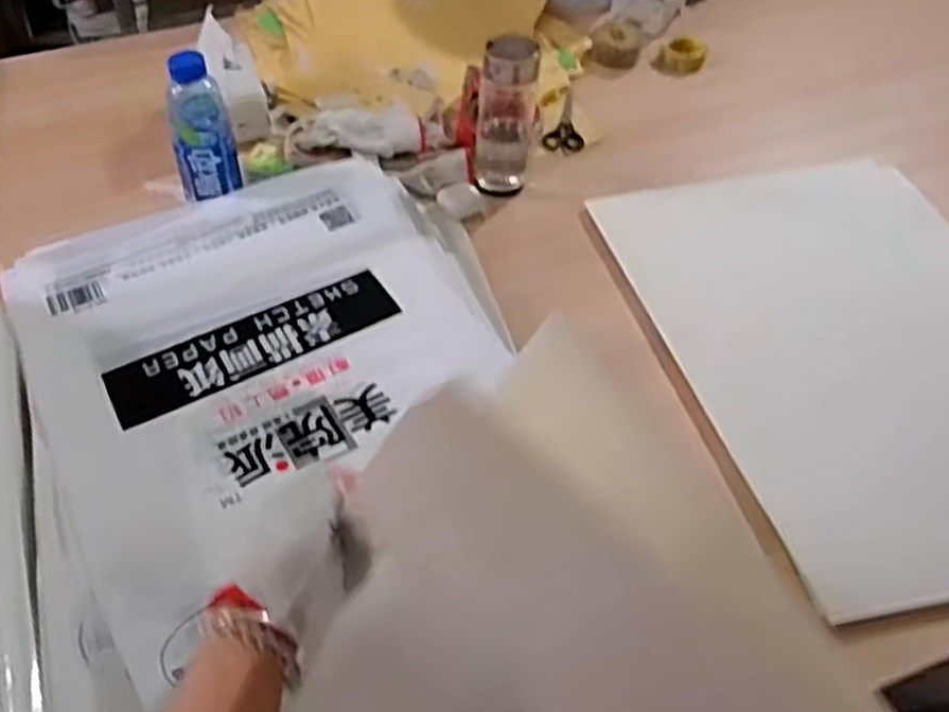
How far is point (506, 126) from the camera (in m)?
0.93
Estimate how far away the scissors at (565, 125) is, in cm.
111.2
